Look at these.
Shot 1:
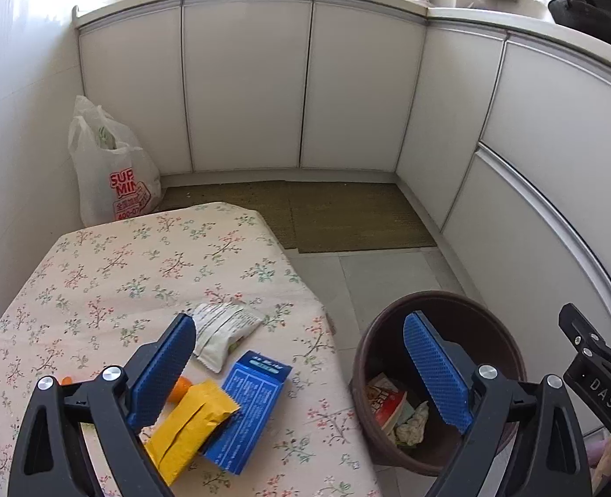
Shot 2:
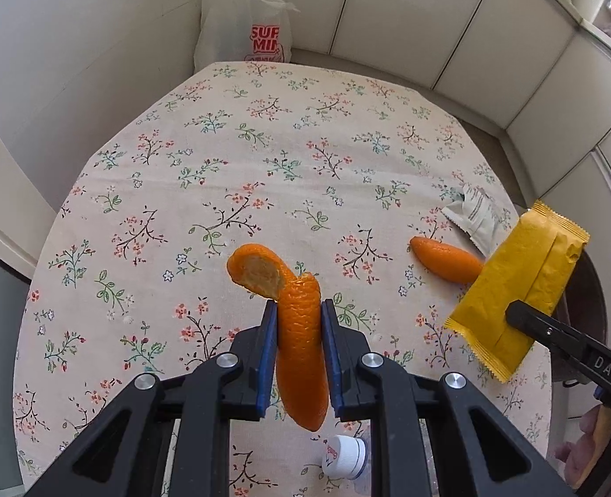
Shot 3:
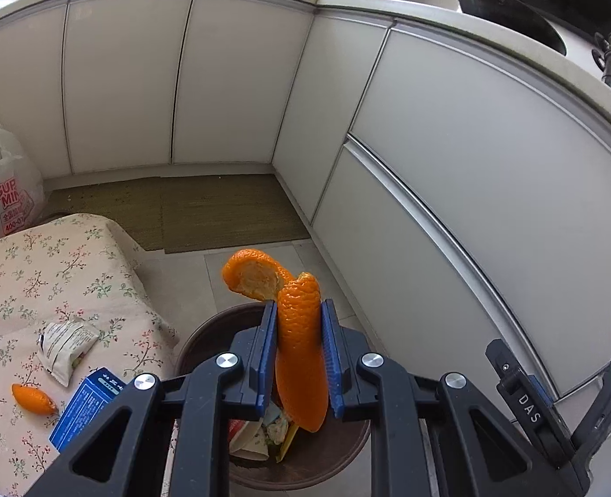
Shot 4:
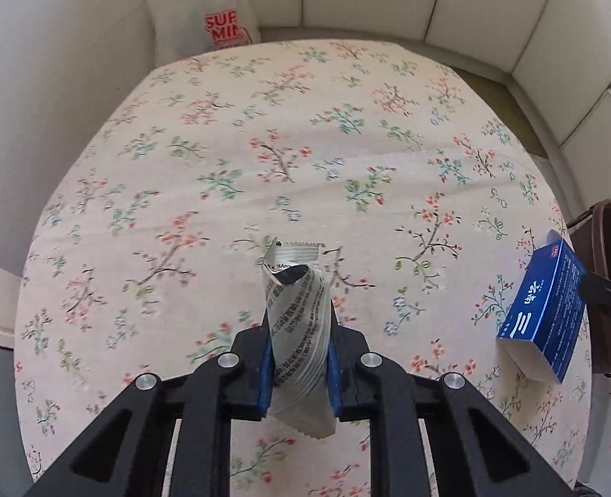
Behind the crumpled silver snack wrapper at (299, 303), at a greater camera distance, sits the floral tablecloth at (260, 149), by 13.6 cm.
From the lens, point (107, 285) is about 16.5 cm away.
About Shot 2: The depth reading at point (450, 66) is 69.5 cm.
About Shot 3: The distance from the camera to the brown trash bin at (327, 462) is 27.8 cm.
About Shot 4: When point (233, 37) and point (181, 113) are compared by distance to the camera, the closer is point (181, 113).
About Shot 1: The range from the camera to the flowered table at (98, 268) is 36.7 cm.
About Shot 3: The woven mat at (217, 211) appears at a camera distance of 89.6 cm.
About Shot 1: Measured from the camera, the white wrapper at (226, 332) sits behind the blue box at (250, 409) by 8.2 cm.
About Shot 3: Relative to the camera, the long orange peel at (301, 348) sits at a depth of 10.5 cm.
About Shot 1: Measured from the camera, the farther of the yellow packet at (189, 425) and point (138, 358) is the yellow packet at (189, 425).
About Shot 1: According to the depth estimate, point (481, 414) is 5.0 cm from the camera.
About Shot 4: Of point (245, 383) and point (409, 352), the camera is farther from point (409, 352).
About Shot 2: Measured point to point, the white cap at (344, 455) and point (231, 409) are 11.6 cm apart.
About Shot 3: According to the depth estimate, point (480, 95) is 32.0 cm from the camera.
